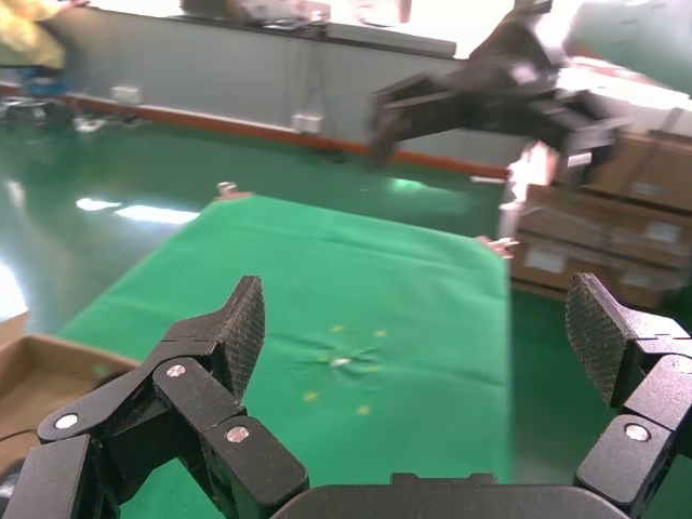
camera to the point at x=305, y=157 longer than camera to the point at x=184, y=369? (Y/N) Y
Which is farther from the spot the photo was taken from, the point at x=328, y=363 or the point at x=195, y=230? the point at x=195, y=230
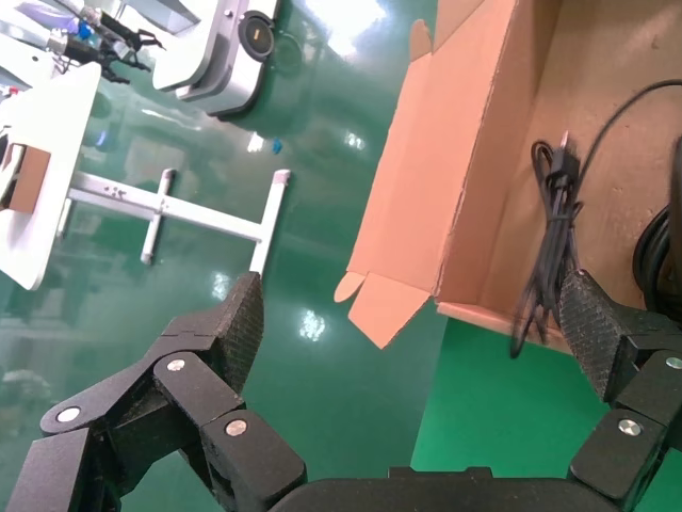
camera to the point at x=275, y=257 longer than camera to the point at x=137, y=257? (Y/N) N
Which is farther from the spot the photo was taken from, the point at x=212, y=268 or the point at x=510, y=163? the point at x=212, y=268
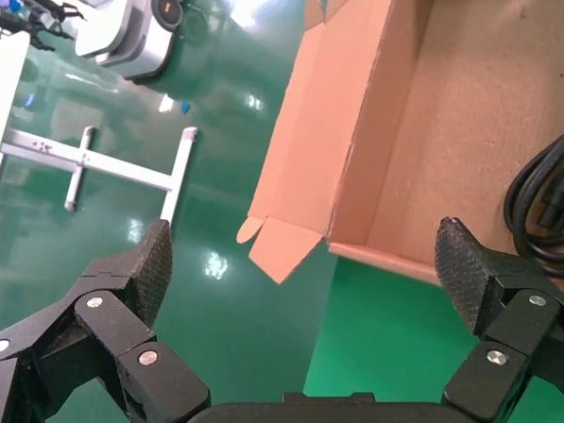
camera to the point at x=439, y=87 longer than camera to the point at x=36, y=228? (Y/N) N
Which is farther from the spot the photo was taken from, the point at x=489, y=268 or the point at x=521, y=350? the point at x=489, y=268
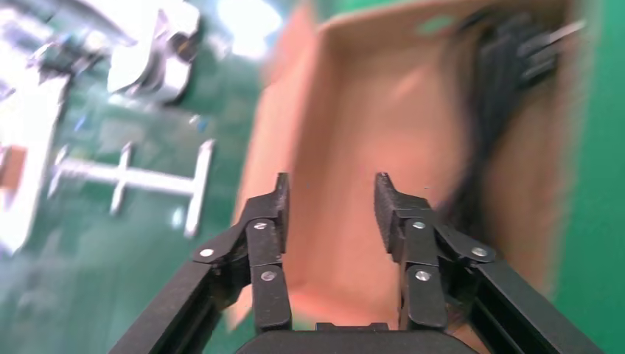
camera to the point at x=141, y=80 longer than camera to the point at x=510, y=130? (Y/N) Y
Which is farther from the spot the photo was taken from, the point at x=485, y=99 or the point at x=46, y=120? the point at x=46, y=120
